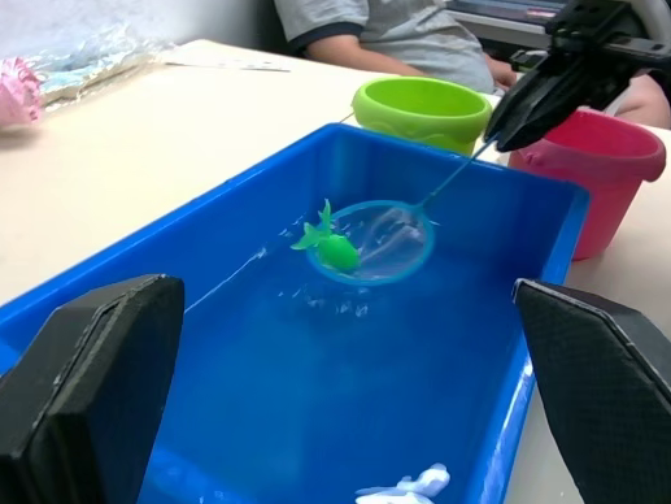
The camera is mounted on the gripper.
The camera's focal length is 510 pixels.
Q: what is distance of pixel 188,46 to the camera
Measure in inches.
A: Somewhere near 33 in.
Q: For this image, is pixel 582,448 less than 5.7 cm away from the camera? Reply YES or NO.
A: NO
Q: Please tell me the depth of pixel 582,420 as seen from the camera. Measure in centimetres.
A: Maybe 7 cm.
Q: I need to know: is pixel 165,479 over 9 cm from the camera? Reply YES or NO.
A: YES
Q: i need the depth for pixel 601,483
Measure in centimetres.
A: About 7 cm.
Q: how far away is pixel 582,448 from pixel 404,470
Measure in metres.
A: Around 0.16 m, point to point.
